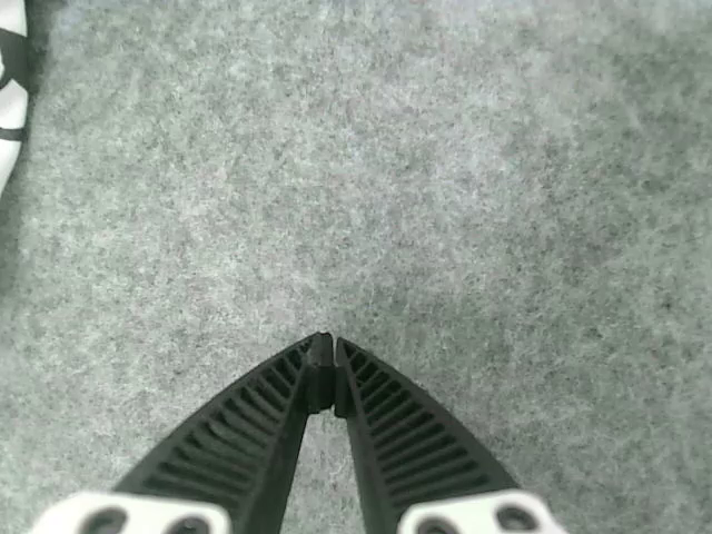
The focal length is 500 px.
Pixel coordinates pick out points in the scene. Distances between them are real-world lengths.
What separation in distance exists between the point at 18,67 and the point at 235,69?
2.59 inches

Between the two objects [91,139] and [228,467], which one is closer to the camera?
[228,467]

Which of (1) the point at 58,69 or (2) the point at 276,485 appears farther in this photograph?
(1) the point at 58,69

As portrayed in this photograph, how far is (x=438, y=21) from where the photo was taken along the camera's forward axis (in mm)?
143

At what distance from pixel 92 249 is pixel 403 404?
0.104 m

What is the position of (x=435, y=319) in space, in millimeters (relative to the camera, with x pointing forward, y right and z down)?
(135, 18, 14)

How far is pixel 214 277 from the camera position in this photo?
14.2 centimetres

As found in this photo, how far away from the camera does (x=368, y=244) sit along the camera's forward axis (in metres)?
0.139

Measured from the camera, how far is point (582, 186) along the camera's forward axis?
5.31 inches

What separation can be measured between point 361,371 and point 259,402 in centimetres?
2.4

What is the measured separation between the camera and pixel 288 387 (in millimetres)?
108

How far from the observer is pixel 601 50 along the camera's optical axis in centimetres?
13.8

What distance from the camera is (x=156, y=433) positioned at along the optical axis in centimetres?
14.0

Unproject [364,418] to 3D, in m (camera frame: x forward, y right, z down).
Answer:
(0.097, -0.001, 0.029)

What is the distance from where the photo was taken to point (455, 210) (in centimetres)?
13.8

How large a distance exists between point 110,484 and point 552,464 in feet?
0.393

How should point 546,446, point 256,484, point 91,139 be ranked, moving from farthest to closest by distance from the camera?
point 91,139
point 546,446
point 256,484

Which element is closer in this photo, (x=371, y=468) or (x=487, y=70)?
(x=371, y=468)

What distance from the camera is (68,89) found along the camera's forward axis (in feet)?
0.499

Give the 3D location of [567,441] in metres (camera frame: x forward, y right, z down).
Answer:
(0.129, 0.051, 0.045)

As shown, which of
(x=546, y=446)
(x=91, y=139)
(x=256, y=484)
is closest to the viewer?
(x=256, y=484)

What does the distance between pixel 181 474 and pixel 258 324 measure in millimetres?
60

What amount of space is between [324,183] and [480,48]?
2.27 inches
